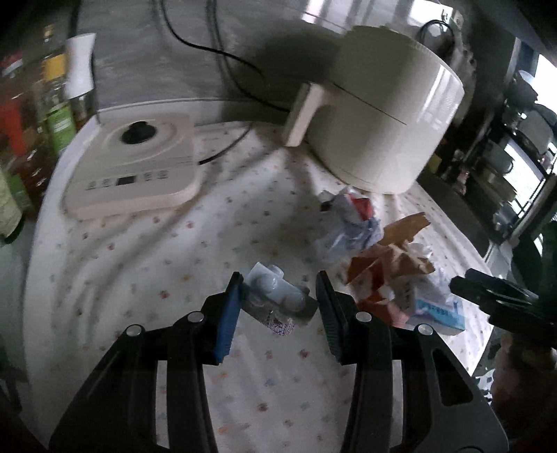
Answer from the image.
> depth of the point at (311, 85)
0.251 meters.
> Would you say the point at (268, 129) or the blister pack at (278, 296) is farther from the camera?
The point at (268, 129).
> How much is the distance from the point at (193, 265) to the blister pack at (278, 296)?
0.104 meters.
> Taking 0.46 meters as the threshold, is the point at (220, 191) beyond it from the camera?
No.
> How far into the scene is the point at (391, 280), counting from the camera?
0.212 meters.
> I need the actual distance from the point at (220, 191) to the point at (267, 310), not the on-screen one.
0.163 meters.
